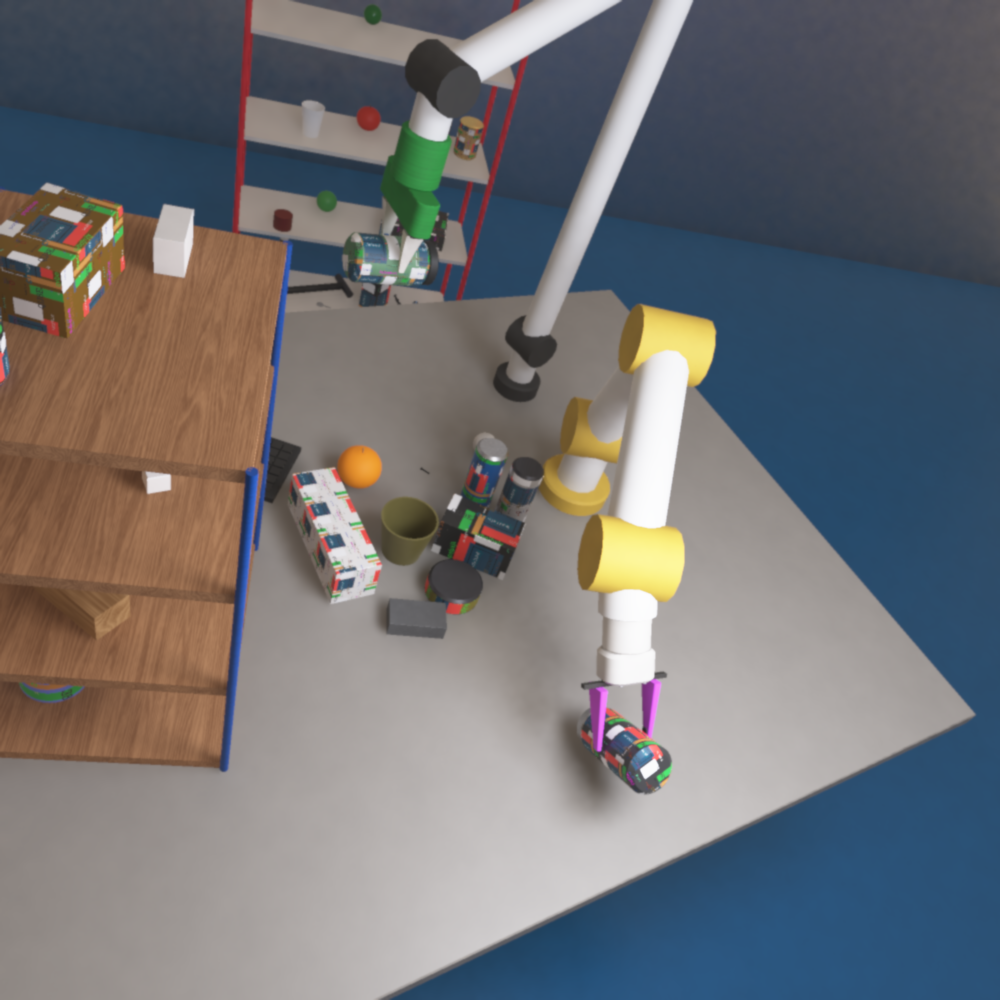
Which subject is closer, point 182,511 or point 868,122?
point 182,511

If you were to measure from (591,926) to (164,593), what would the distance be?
1420 mm

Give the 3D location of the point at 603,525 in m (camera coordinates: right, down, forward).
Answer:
(0.125, 0.031, 1.081)

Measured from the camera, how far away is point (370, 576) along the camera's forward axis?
1294mm

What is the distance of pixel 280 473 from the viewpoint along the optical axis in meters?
1.43

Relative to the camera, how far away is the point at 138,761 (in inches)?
42.00

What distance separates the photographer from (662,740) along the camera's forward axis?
1.29 metres

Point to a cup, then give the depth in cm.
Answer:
(406, 524), 141.0 cm

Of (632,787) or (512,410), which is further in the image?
(512,410)

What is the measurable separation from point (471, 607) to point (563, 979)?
3.075 ft

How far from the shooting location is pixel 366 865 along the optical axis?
106.0 centimetres

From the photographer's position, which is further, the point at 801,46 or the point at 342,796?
the point at 801,46

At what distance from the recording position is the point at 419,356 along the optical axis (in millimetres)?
1756

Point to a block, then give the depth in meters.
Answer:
(416, 618), 1.290 meters

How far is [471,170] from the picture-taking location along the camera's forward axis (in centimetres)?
278.3

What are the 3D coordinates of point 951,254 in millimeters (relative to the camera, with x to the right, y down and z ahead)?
(2322, -1263, 4598)

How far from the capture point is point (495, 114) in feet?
12.27

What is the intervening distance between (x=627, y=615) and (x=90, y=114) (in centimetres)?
342.9

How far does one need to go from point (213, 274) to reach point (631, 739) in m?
0.73
